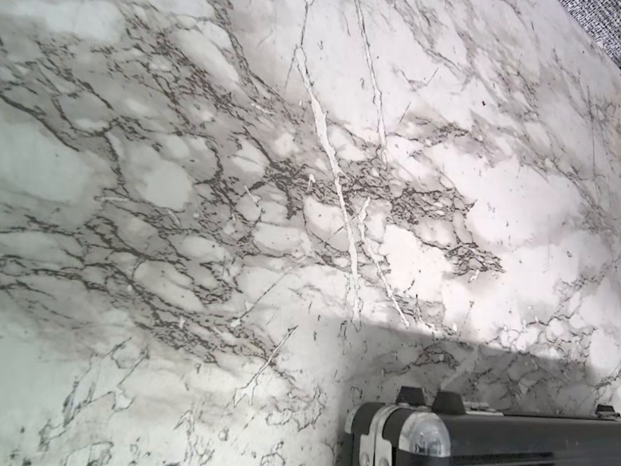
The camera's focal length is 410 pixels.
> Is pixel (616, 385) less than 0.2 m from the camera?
no
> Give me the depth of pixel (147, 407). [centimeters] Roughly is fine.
16 cm
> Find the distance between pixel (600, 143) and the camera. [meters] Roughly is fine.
0.44 m
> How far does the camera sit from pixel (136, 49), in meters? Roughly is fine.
0.19 m
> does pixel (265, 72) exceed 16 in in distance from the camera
no
